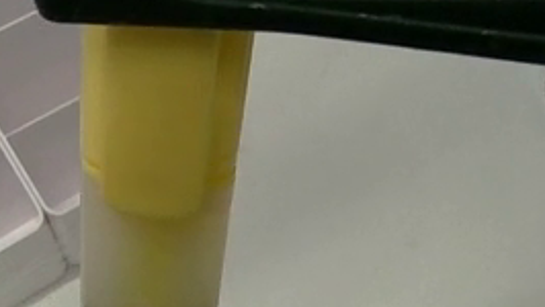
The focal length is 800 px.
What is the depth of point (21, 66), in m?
0.477
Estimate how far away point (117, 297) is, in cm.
13.2
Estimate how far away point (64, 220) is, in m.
0.451
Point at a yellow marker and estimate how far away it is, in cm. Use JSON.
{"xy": [160, 89], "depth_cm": 10.8}
